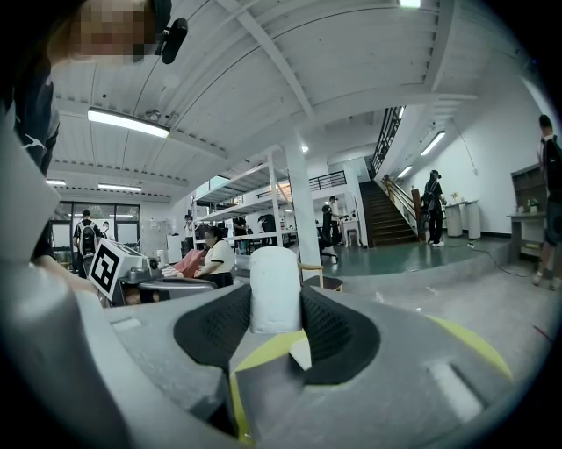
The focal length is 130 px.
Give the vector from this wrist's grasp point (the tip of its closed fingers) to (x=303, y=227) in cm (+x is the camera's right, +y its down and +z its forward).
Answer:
(34.2, 2.9, 169.5)

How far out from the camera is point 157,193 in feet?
12.310

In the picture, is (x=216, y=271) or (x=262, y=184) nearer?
(x=216, y=271)

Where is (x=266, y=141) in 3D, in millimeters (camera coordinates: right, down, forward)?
(-218, -1404, 2114)

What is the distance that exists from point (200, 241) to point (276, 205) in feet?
5.258

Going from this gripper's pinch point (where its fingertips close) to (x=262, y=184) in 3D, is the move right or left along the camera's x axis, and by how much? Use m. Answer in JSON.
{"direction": "left", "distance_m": 0.264}

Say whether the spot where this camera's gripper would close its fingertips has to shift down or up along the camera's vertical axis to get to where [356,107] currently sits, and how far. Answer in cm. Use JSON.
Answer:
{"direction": "up", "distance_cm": 171.1}

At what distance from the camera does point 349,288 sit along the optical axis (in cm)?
157.0

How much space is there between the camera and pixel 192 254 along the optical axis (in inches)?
86.90

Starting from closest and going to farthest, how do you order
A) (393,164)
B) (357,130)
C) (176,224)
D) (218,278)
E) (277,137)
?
(218,278)
(277,137)
(393,164)
(176,224)
(357,130)

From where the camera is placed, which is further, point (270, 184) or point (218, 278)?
point (270, 184)

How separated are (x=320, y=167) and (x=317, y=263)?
639.4cm

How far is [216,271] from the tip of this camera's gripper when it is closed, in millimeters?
1533

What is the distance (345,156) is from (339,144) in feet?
2.726

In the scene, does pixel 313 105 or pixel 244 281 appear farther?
pixel 244 281

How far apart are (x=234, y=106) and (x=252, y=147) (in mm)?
830

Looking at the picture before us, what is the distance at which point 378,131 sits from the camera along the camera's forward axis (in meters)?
4.881

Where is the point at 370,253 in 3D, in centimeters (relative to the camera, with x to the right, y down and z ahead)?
(186.4, 66.2, 236.5)

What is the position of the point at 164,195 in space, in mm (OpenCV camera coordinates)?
(-4420, -993, 4151)

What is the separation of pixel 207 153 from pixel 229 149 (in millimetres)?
495

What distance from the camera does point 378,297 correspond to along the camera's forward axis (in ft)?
4.401

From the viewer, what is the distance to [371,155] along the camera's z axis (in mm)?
5837

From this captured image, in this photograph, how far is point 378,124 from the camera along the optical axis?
15.577 ft

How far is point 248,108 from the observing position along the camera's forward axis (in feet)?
5.203

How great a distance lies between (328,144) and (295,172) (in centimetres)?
593.0

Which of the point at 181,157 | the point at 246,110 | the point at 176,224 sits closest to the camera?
the point at 246,110

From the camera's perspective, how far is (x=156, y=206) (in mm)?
3964
